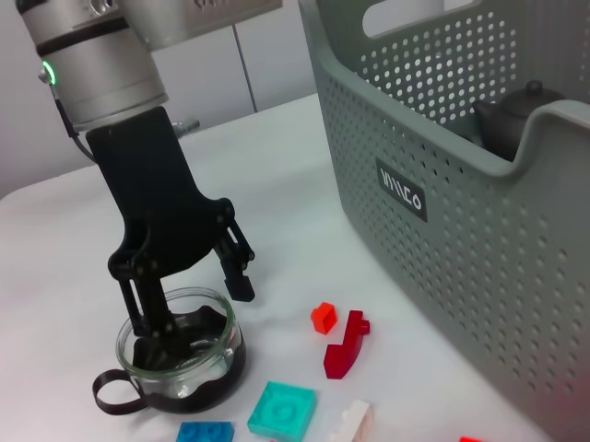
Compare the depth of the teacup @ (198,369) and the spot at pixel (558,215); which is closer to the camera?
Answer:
spot at pixel (558,215)
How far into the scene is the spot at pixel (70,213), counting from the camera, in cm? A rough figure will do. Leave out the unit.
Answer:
60
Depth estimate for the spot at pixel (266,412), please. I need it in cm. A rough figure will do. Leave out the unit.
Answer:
33
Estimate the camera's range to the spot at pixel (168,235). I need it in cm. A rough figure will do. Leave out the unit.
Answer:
32
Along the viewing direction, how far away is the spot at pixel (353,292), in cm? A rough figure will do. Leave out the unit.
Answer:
42
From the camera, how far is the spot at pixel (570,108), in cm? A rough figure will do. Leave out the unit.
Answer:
18
